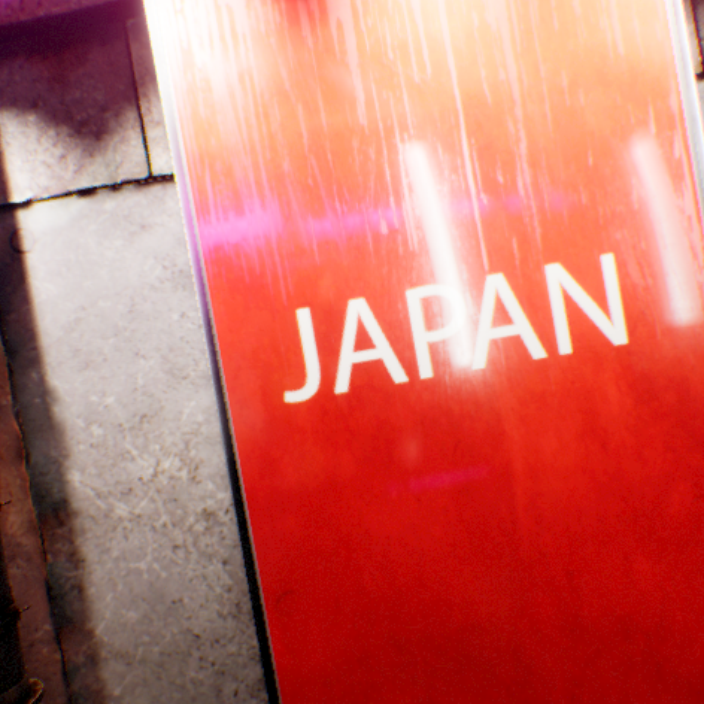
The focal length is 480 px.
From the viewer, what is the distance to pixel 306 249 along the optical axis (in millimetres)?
2504

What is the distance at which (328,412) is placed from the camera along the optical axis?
2.50m

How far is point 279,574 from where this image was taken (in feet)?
8.27

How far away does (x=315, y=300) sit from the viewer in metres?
2.50

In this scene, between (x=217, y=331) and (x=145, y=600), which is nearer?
(x=217, y=331)

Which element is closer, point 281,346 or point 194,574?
point 281,346

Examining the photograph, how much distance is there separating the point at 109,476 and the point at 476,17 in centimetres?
353

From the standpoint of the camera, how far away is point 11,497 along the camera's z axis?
330 centimetres

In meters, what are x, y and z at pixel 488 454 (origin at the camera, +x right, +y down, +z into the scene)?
(0.71, 0.53, 2.46)

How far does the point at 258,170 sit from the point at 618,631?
9.97 feet

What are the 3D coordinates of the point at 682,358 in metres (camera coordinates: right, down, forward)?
(1.69, 0.04, 2.40)

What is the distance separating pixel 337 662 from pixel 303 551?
620 millimetres

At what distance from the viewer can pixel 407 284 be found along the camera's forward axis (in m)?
2.48

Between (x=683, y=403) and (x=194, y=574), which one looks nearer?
(x=683, y=403)

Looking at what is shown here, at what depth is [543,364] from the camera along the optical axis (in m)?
2.44

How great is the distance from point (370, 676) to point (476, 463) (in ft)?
4.13

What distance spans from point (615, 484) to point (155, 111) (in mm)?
3556

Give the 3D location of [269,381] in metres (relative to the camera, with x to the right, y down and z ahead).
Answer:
(-0.43, 0.15, 2.52)

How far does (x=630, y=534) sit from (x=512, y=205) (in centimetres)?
180

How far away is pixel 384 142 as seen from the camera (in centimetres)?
248

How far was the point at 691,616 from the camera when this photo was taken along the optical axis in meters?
2.41
